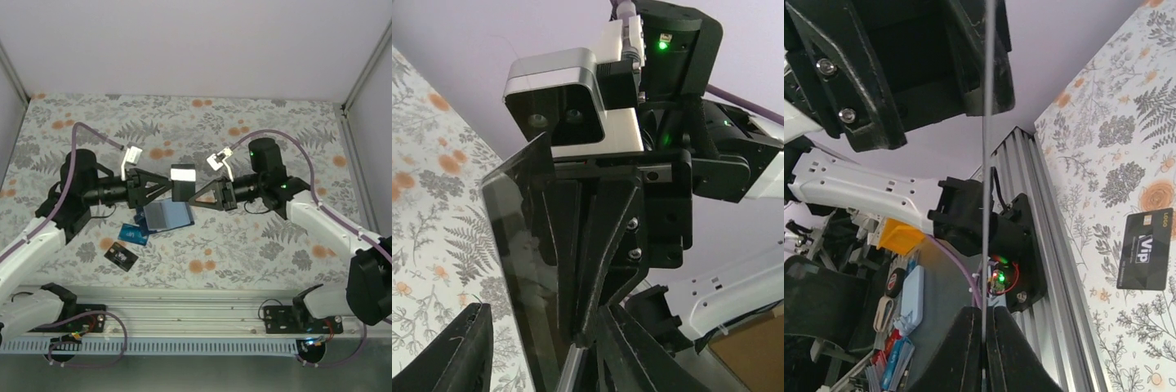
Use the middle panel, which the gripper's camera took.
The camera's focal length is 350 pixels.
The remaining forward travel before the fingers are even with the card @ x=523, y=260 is 0.6 inches.
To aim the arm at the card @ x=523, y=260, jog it 0.3 inches left and 0.3 inches up.
